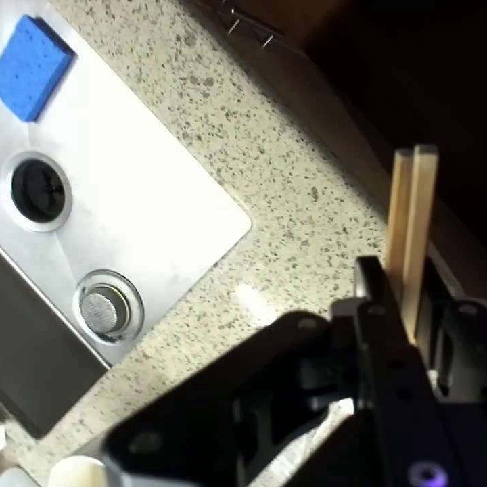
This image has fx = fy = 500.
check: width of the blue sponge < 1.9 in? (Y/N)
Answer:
N.
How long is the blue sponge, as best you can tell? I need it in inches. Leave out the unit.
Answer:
4.6
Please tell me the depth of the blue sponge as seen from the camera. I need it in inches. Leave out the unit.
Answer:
24.3
